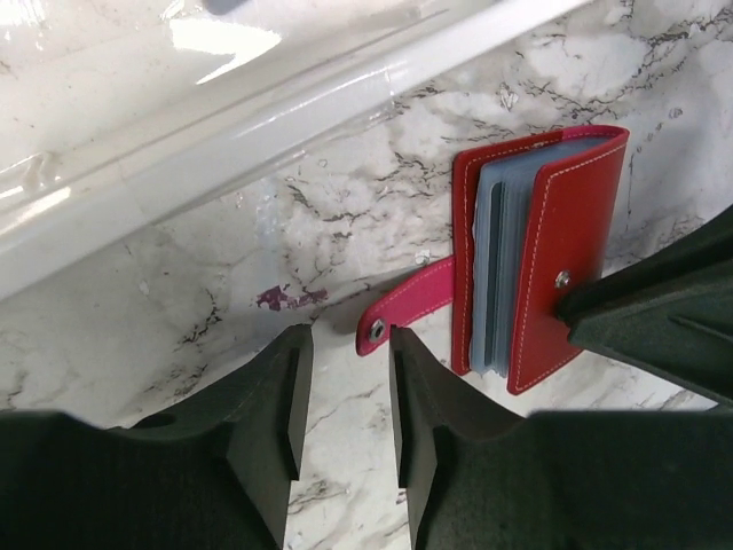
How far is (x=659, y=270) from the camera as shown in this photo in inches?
7.01

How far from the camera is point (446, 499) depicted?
61 millimetres

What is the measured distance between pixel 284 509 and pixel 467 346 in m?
0.115

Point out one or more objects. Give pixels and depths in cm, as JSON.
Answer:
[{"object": "marble table", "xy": [173, 288], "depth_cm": 13.2}, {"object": "red card holder", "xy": [567, 219], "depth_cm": 16.5}, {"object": "blue-grey credit cards", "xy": [495, 268], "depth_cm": 18.4}, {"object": "pink strap", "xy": [406, 304], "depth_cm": 17.7}]

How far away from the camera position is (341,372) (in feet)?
0.581

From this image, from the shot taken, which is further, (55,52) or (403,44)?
(55,52)

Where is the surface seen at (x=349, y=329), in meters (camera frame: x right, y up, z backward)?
(-0.008, -0.019, -0.171)

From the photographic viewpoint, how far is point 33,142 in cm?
10.0

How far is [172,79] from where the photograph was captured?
0.111m

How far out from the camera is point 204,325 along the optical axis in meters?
0.141

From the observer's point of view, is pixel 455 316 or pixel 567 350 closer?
pixel 455 316

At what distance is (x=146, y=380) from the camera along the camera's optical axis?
0.451 ft

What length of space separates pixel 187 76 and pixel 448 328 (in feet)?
0.458

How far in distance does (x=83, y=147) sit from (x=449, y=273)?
132mm

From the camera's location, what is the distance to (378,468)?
0.690 feet

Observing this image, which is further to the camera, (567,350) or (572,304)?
(567,350)

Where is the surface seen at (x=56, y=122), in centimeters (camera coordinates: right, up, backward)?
(-7.2, 3.6, -10.2)

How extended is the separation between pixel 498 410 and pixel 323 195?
0.092m
